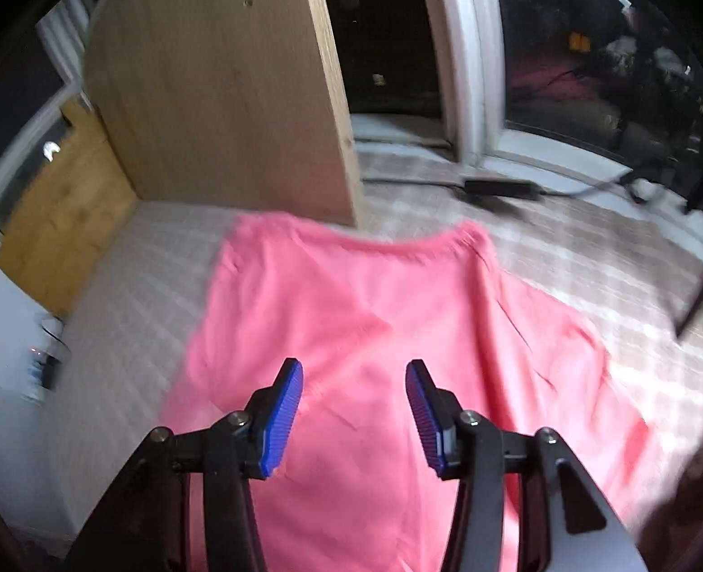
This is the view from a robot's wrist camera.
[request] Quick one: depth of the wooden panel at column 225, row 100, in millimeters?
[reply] about 231 mm
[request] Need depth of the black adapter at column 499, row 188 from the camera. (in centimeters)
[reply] about 21.3 cm
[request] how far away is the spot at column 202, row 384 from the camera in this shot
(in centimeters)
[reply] about 18.3 cm
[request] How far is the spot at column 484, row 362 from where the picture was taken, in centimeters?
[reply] about 15.0 cm
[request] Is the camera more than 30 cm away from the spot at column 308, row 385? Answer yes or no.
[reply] no
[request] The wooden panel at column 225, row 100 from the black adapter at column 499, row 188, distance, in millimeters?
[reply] about 292 mm
